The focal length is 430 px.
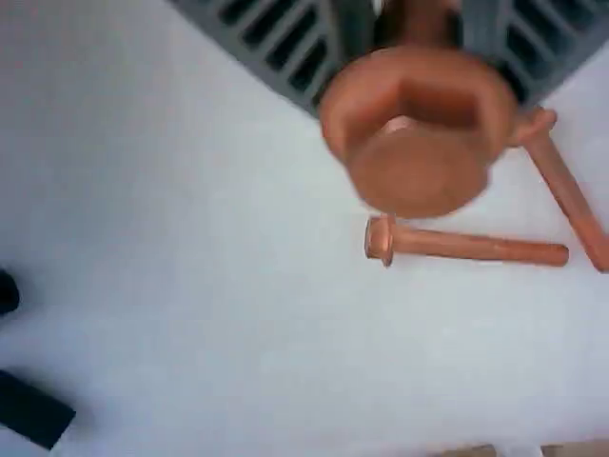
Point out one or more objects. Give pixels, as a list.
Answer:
- copper bolt (419,133)

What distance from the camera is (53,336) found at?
0.970ft

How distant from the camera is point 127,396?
28.5 cm

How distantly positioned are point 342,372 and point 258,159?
16.9cm

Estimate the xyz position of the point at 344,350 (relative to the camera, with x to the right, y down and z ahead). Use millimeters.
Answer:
(35, 88, 297)

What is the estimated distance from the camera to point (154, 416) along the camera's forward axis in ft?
0.926

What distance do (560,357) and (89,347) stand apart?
0.325 m

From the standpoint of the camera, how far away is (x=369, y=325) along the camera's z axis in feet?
0.996

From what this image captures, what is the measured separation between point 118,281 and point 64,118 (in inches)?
5.65

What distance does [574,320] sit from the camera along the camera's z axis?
0.311 metres

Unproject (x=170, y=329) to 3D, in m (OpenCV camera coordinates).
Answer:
(-0.085, 0.074, 0.299)

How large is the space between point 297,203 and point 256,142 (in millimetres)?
61

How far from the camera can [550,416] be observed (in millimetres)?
291

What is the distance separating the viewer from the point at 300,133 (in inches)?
13.69

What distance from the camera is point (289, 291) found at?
309mm
